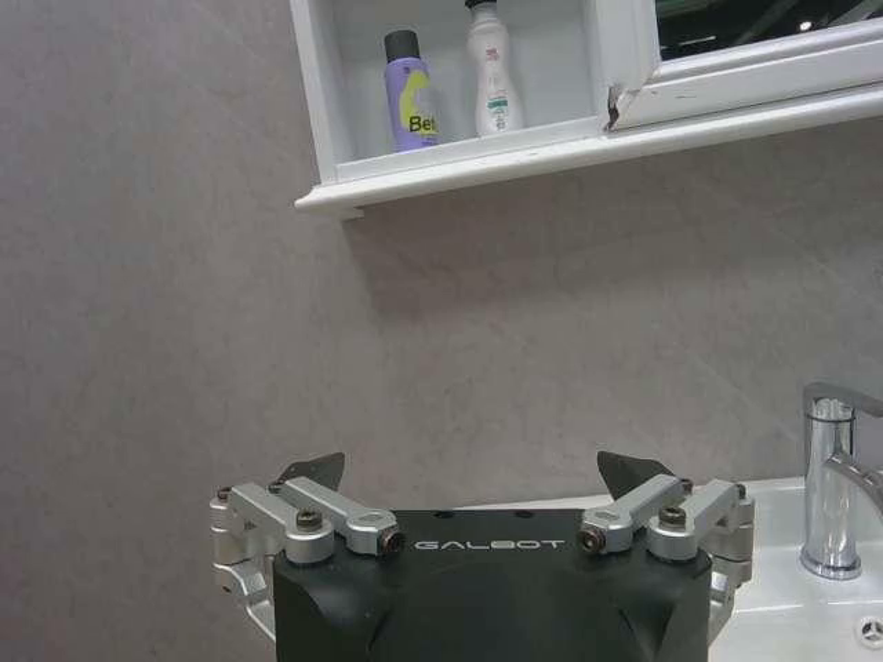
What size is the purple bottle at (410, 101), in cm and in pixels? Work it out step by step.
Real size ~ 11.4 cm
Endpoints: (399, 30), (418, 147)
Size in pixels = sqrt((418 - 399)**2 + (147 - 30)**2) = 119 px
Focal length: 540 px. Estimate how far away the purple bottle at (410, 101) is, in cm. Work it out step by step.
Depth = focal length * real size / size in pixels = 540 * 11.4 / 119 = 51.7 cm
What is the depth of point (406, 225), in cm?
62.4
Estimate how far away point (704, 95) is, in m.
0.460
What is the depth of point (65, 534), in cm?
75.3
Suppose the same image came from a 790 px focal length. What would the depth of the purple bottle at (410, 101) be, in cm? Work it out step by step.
Depth = focal length * real size / size in pixels = 790 * 11.4 / 119 = 75.7 cm
